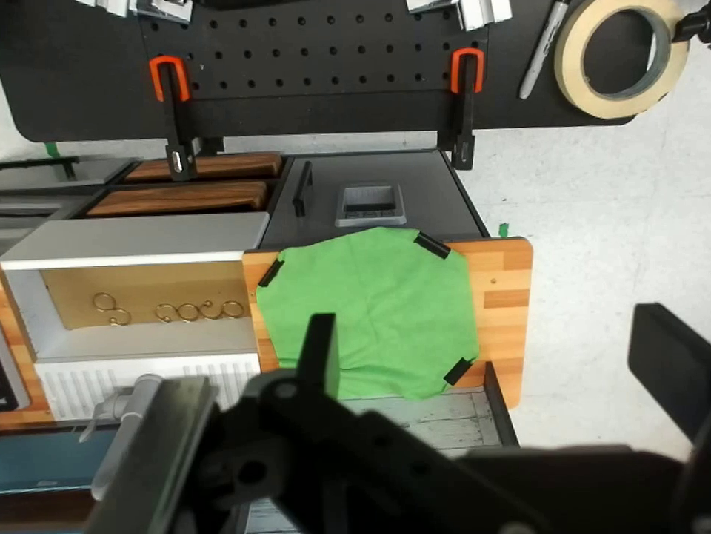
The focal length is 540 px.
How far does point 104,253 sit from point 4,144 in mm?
661

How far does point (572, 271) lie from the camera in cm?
133.5

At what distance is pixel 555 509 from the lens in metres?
0.08

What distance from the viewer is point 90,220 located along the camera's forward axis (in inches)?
34.22

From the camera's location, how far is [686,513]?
6.8 cm

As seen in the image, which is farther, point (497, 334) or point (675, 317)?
point (497, 334)

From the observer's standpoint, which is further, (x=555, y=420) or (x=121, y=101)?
(x=555, y=420)

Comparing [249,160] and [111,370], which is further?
[249,160]

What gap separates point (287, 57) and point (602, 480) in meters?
0.47

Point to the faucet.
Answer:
[124, 440]

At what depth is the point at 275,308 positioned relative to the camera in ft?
2.50

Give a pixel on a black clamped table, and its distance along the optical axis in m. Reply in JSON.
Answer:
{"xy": [326, 112], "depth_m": 0.509}

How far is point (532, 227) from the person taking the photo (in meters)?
1.28

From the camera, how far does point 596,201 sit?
125.0 centimetres

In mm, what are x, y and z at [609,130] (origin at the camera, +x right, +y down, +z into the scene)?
(569, -306, 1178)

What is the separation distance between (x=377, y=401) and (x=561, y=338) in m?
0.82

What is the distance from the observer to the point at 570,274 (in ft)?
4.39

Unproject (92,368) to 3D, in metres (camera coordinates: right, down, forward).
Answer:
(-0.376, 0.145, 0.816)

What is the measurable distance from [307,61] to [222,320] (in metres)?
0.51
